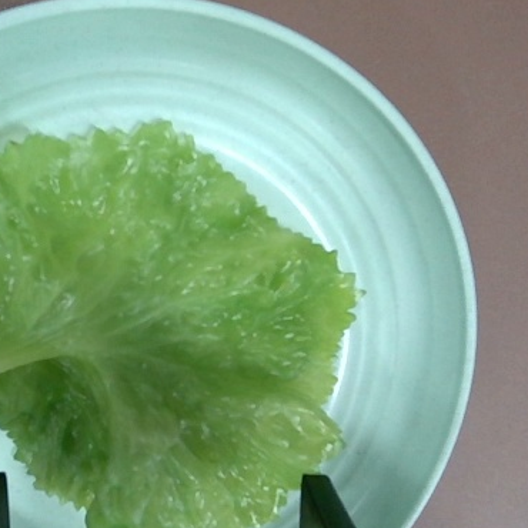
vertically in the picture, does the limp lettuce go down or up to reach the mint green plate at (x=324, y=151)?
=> up
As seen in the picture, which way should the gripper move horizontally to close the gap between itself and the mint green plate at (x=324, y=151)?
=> right
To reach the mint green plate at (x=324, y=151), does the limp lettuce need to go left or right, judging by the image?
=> right
